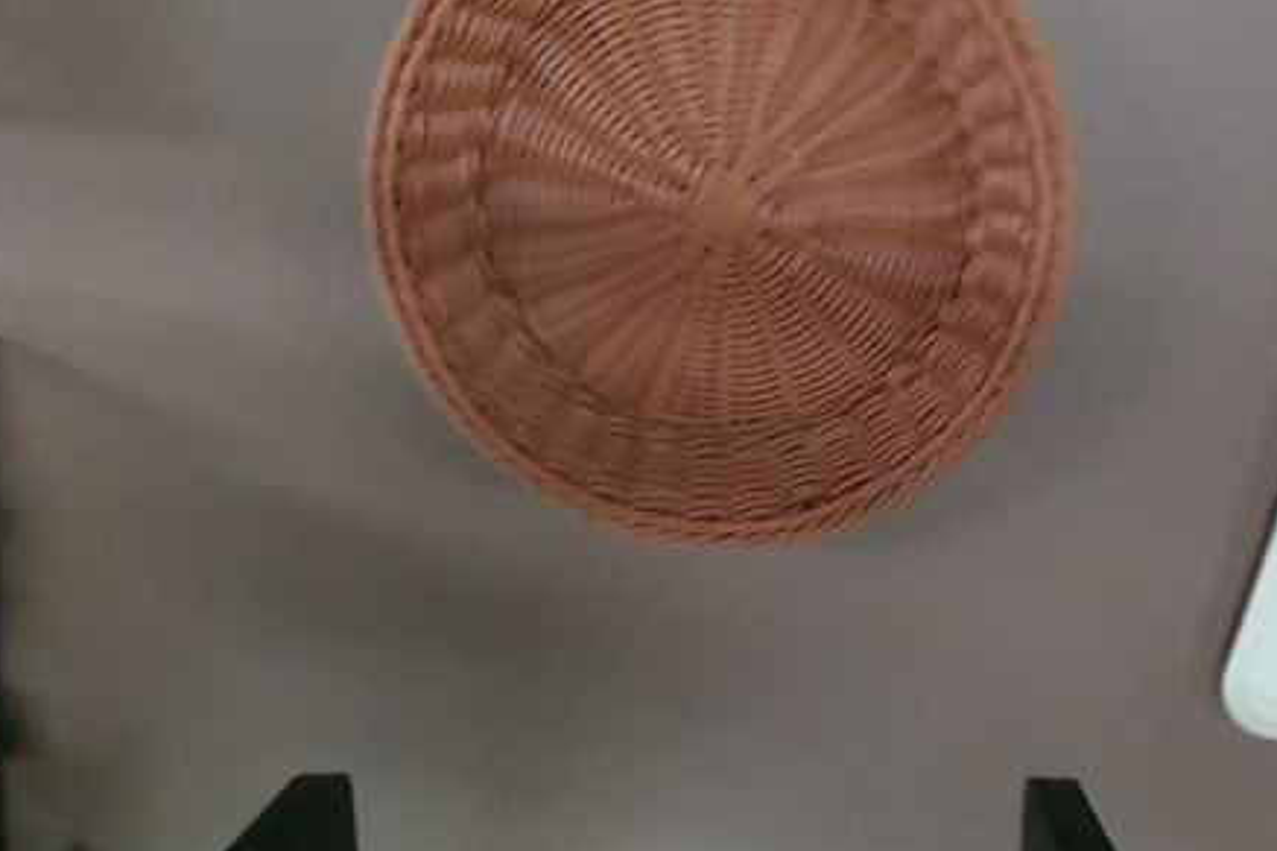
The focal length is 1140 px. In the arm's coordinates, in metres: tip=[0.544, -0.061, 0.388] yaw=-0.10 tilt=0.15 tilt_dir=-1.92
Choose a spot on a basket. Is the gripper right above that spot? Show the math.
Basket: pixel (720, 153)
Going straight down, the gripper lands at: (780, 292)
Offset right in the picture ≈ -0.026 m
Offset up in the picture ≈ 0.062 m
Picture right, in the arm's axes = (cos(yaw), sin(yaw)) = (cos(-0.10), sin(-0.10)) = (0.995, -0.100)
Picture up, in the arm's axes = (-sin(yaw), cos(yaw)) = (0.100, 0.995)
Move = offset right · picture right + offset up · picture up = -0.026 · (0.995, -0.100) + 0.062 · (0.100, 0.995) = (-0.020, 0.064) m
Target = tip + move = (0.544, -0.061) + (-0.020, 0.064) = (0.524, 0.003) m
Distance to move = √((-0.020)² + 0.064²) = 0.067 m
Lined up (within 0.02 m)? 0.067 ≥ 0.02, so no
